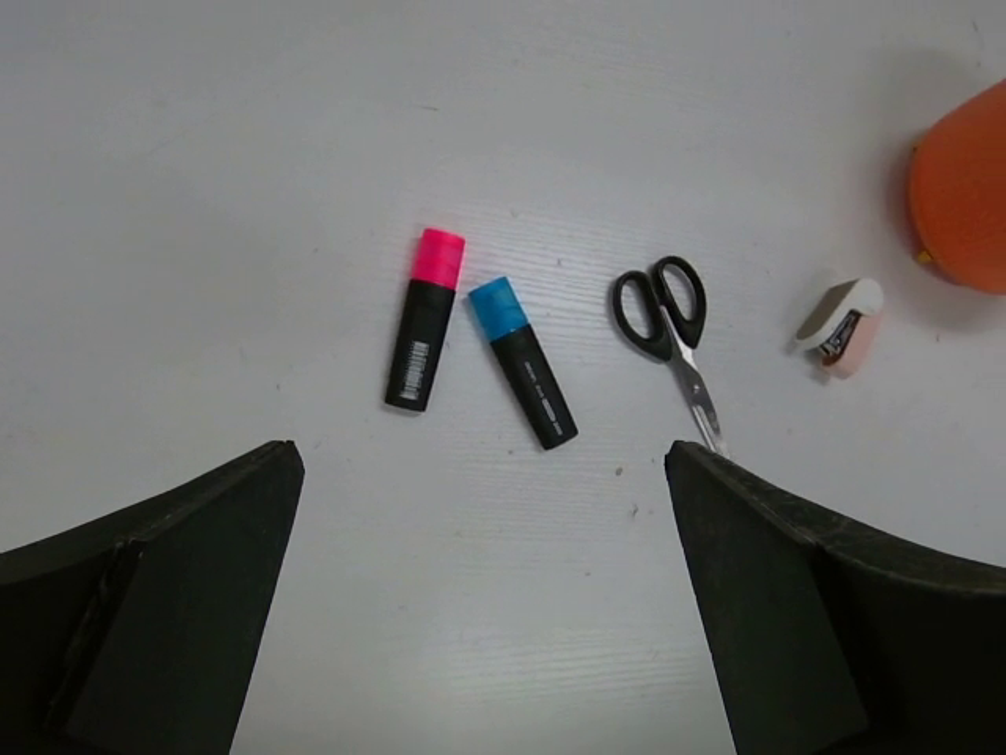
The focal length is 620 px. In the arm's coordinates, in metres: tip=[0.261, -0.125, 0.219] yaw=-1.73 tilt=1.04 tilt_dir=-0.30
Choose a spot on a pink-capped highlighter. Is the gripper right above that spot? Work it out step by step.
Pink-capped highlighter: at (442, 250)
Going straight down, the gripper lands at: (409, 464)
Offset right in the picture ≈ 0.015 m
Offset up in the picture ≈ 0.121 m
Picture right, in the arm's axes = (cos(yaw), sin(yaw)) = (cos(-1.73), sin(-1.73)) = (-0.159, -0.987)
Picture up, in the arm's axes = (-sin(yaw), cos(yaw)) = (0.987, -0.159)
Move = offset right * picture right + offset up * picture up = 0.015 * (-0.159, -0.987) + 0.121 * (0.987, -0.159) = (0.117, -0.034) m
New position = tip + move = (0.261, -0.125) + (0.117, -0.034) = (0.378, -0.159) m
Length of the move = sqrt(0.117^2 + (-0.034)^2) = 0.122 m
Lined up (within 0.02 m)? 0.122 >= 0.02, so no
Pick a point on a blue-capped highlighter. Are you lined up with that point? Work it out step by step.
Blue-capped highlighter: at (514, 345)
Going straight down, the gripper lands at: (409, 464)
Offset right in the picture ≈ 0.058 m
Offset up in the picture ≈ 0.068 m
Picture right, in the arm's axes = (cos(yaw), sin(yaw)) = (cos(-1.73), sin(-1.73)) = (-0.159, -0.987)
Picture up, in the arm's axes = (-sin(yaw), cos(yaw)) = (0.987, -0.159)
Move = offset right * picture right + offset up * picture up = 0.058 * (-0.159, -0.987) + 0.068 * (0.987, -0.159) = (0.058, -0.068) m
New position = tip + move = (0.261, -0.125) + (0.058, -0.068) = (0.319, -0.193) m
Length of the move = sqrt(0.058^2 + (-0.068)^2) = 0.089 m
Lined up (within 0.02 m)? 0.089 >= 0.02, so no
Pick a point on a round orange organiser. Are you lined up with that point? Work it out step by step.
Round orange organiser: at (959, 164)
Going straight down, the gripper lands at: (409, 464)
Offset right in the picture ≈ 0.359 m
Offset up in the picture ≈ 0.198 m
Picture right, in the arm's axes = (cos(yaw), sin(yaw)) = (cos(-1.73), sin(-1.73)) = (-0.159, -0.987)
Picture up, in the arm's axes = (-sin(yaw), cos(yaw)) = (0.987, -0.159)
Move = offset right * picture right + offset up * picture up = 0.359 * (-0.159, -0.987) + 0.198 * (0.987, -0.159) = (0.138, -0.386) m
New position = tip + move = (0.261, -0.125) + (0.138, -0.386) = (0.399, -0.511) m
Length of the move = sqrt(0.138^2 + (-0.386)^2) = 0.410 m
Lined up (within 0.02 m)? 0.410 >= 0.02, so no
